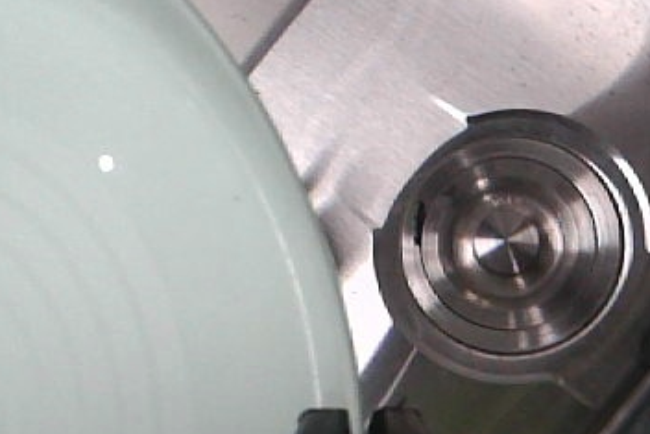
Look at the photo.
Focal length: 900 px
<question>Grasp planning: width of the round drain at (508, 241)?</question>
<answer>4.6 inches</answer>
<question>How far away from the viewer does the round drain at (508, 241) sit?</question>
<answer>17.8 inches</answer>
<question>dist the round drain at (508, 241) to the plate at (58, 313)?</question>
<answer>12.9 inches</answer>
